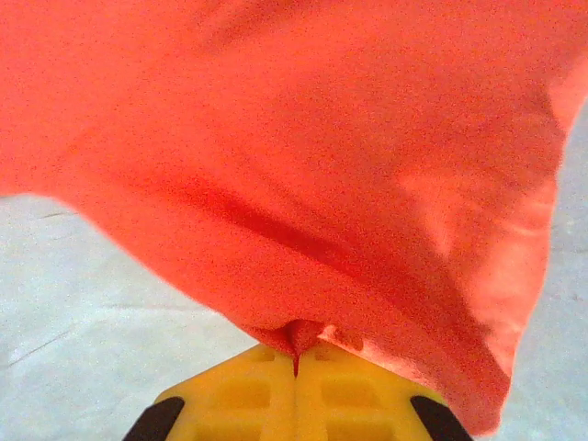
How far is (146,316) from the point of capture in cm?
13.6

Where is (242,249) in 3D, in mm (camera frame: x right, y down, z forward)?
(-14, 8, 109)

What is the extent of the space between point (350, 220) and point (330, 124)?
0.027 m

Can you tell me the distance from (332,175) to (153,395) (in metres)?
0.120

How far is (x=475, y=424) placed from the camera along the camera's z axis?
110 millimetres

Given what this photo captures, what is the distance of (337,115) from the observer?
0.095 metres

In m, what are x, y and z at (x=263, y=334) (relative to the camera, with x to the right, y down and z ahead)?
(-0.008, 0.034, 0.107)

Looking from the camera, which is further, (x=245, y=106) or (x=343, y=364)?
(x=245, y=106)

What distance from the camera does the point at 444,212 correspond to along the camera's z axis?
96 mm

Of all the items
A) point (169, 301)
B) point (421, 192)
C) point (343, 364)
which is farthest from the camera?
point (169, 301)

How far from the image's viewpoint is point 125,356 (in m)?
0.145

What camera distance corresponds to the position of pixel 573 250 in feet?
0.309

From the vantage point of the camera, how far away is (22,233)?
5.36 inches

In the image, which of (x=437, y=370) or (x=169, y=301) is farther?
(x=169, y=301)

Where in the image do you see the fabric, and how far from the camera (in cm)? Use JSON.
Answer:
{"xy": [304, 185], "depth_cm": 10.2}

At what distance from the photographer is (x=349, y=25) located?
0.088m

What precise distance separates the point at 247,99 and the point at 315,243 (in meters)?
0.045

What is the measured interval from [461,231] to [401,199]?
0.018 m
